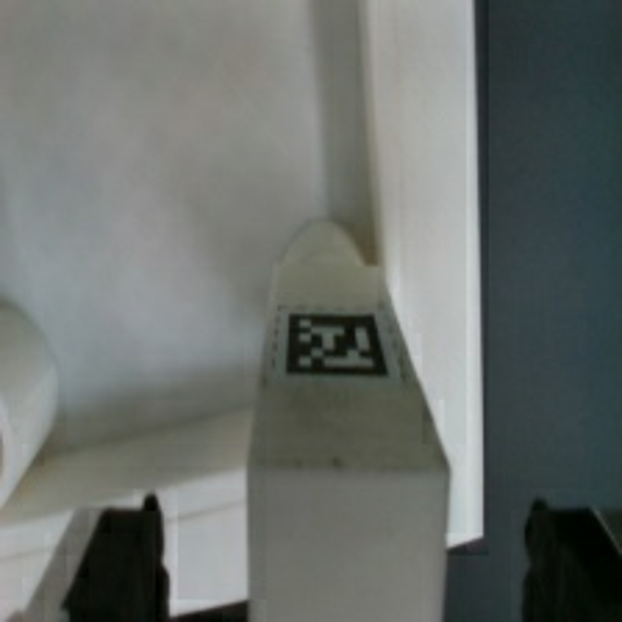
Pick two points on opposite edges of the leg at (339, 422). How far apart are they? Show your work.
Actual span ≈ 3.1 cm
Endpoints: (254, 422), (434, 422)
Span in pixels = 434 - 254 = 180 px
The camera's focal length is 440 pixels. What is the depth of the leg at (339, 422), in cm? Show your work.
Depth = focal length × actual span / span in pixels = 440 × 3.1 / 180 = 7.6 cm
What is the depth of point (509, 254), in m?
0.156
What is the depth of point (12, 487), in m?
0.140
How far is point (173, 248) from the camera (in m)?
0.150
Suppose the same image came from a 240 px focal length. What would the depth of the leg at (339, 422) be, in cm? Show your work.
Depth = focal length × actual span / span in pixels = 240 × 3.1 / 180 = 4.1 cm
